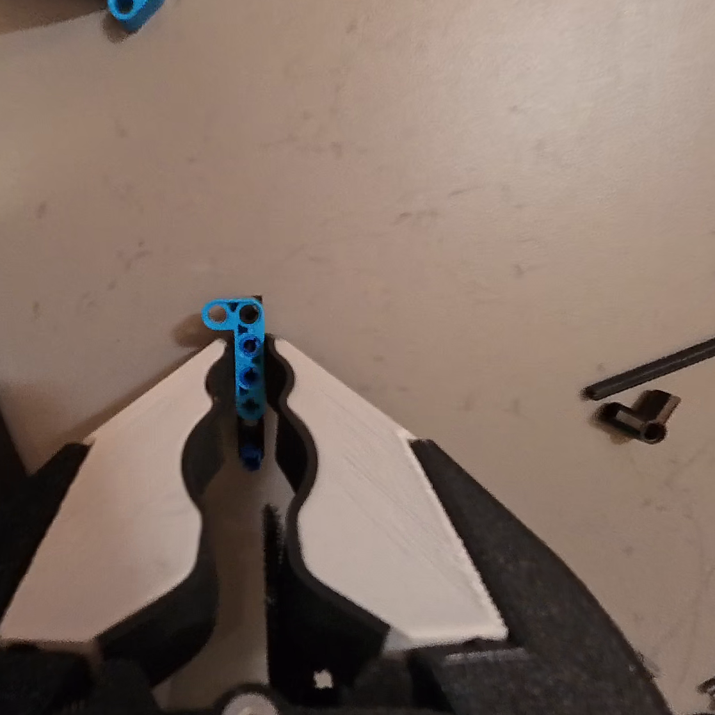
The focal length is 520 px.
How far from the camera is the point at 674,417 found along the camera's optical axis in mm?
181

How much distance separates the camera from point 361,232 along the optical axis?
15.4 centimetres

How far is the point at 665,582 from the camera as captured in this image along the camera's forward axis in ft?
0.631

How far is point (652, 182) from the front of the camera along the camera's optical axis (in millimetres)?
166

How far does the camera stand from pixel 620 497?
0.602ft

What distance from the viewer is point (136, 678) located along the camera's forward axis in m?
0.052

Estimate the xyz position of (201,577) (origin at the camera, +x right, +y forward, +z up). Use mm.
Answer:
(-22, 66, -30)

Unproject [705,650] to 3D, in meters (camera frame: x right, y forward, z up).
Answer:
(0.116, 0.200, -0.103)

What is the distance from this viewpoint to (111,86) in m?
0.134

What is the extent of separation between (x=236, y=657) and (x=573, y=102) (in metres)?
0.200

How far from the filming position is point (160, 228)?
0.143m

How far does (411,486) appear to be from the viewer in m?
0.087

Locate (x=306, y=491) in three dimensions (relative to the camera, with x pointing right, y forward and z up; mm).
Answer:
(-10, 87, -23)
